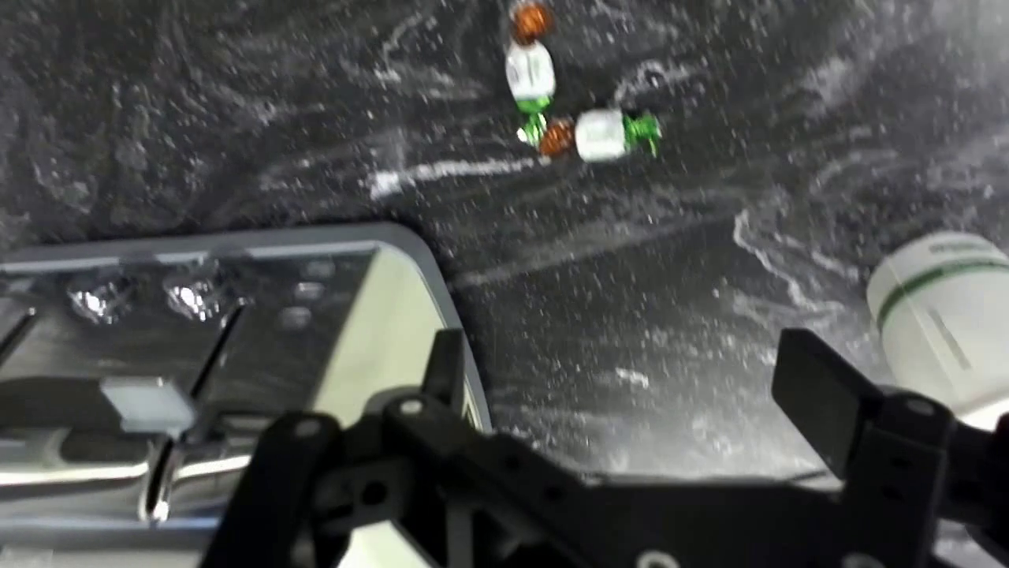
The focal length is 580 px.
**Question:** Width of the white sweet at x=601, y=143 please. In inches, please. Return JSON.
**Answer:** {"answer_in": 0.9}

